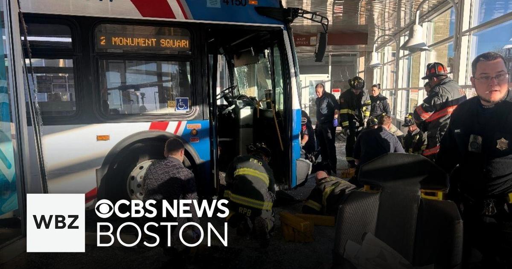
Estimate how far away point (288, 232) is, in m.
4.199
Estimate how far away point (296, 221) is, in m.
4.152
